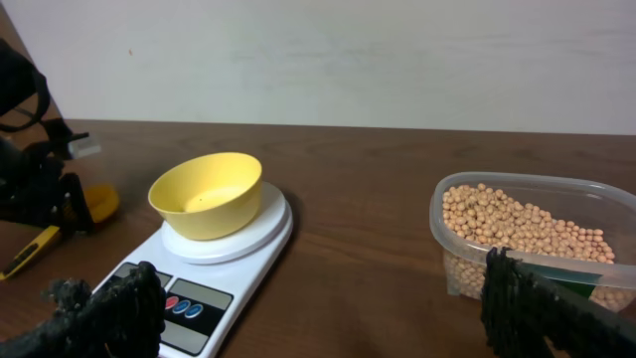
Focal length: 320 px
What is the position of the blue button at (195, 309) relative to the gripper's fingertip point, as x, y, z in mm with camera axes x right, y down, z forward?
[-102, 79, 180]
